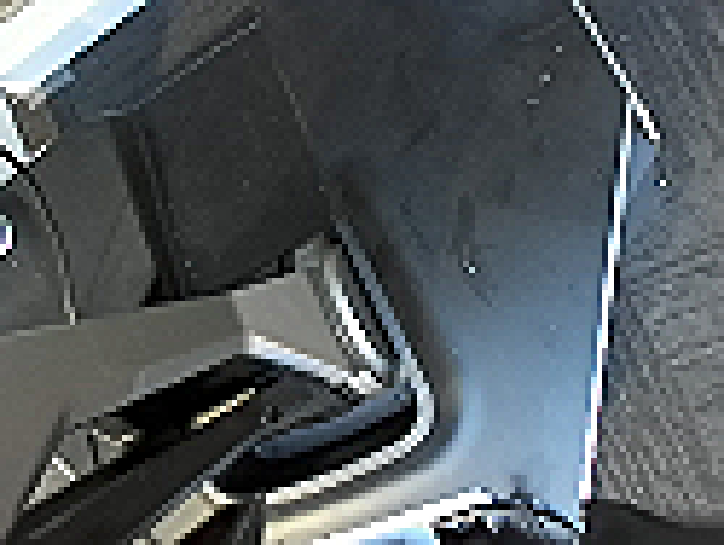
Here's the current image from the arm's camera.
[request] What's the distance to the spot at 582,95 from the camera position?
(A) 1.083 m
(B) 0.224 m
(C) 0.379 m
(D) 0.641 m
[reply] C
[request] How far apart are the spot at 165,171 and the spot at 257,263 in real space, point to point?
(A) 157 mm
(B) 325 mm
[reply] A
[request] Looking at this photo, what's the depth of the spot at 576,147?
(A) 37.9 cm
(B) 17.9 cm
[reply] A
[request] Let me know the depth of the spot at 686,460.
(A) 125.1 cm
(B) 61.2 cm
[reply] B
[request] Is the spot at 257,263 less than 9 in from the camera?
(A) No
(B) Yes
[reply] A
